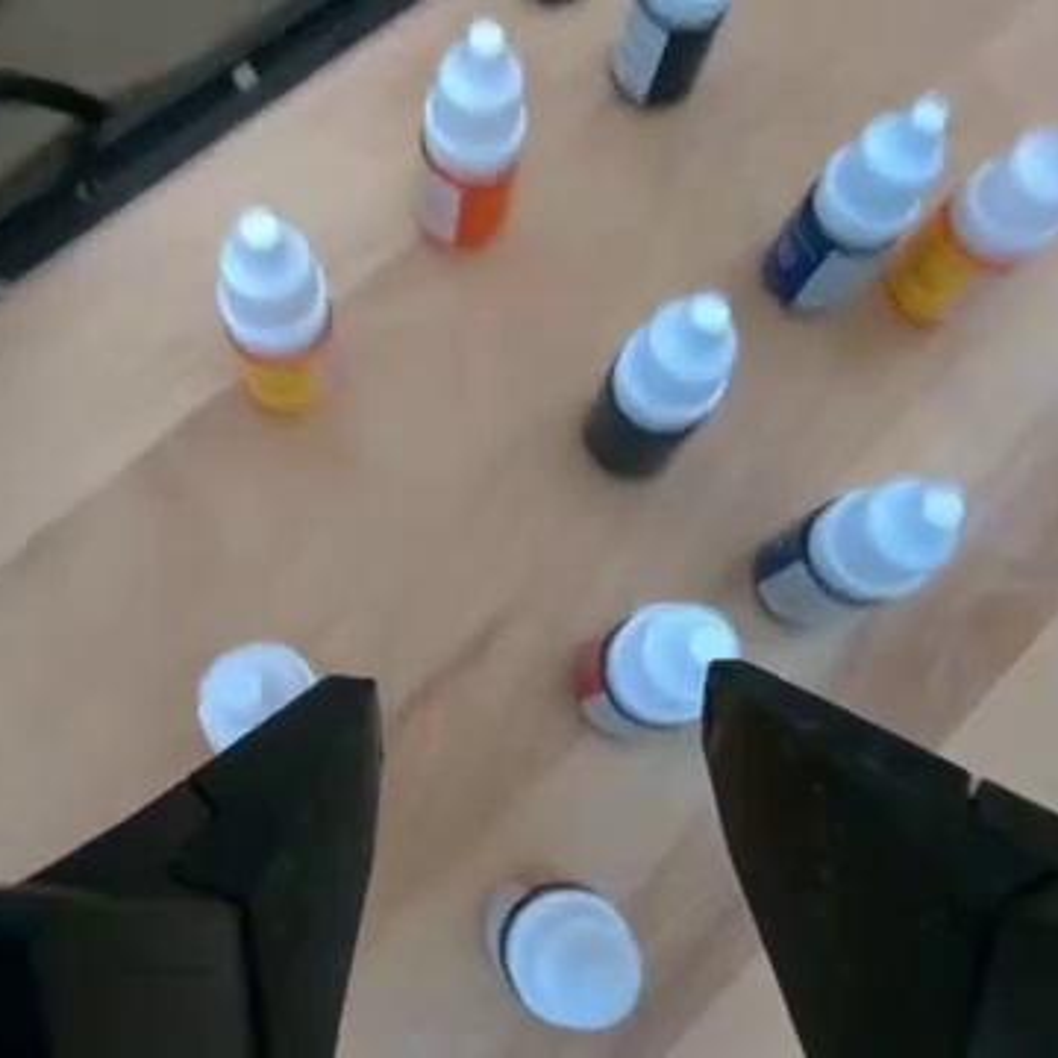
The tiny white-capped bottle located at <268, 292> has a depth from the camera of fifteen centimetres.
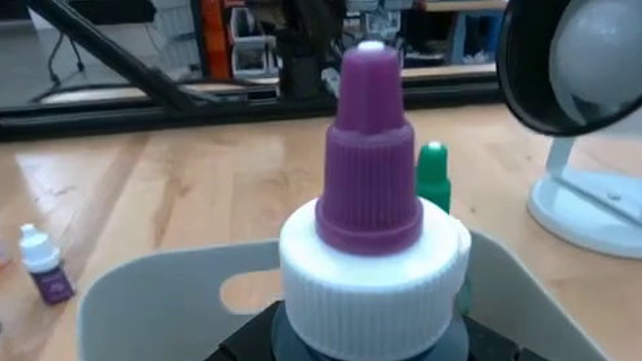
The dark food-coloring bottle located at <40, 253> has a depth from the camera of twenty-three centimetres.
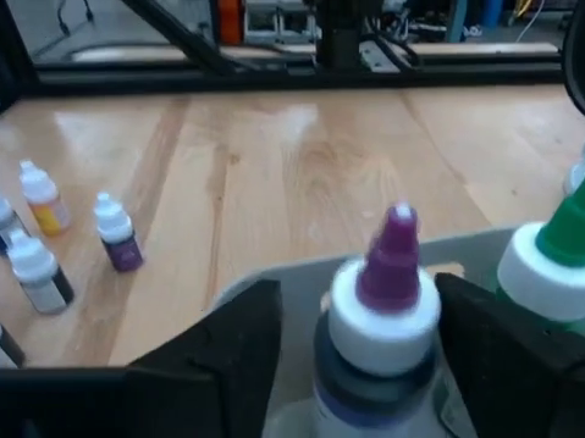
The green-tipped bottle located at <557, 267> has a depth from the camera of eleven centimetres.
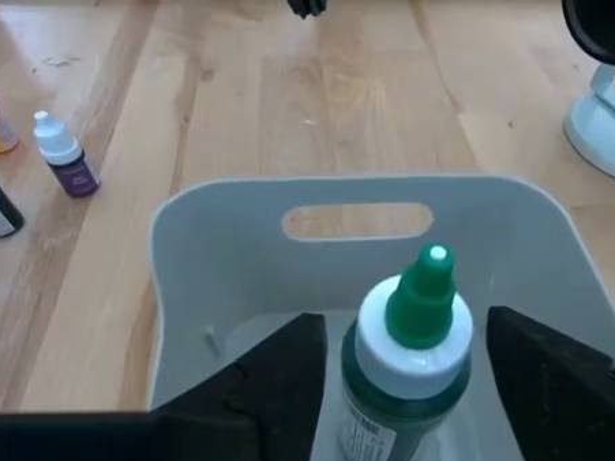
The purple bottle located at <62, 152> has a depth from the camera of twenty-three centimetres.
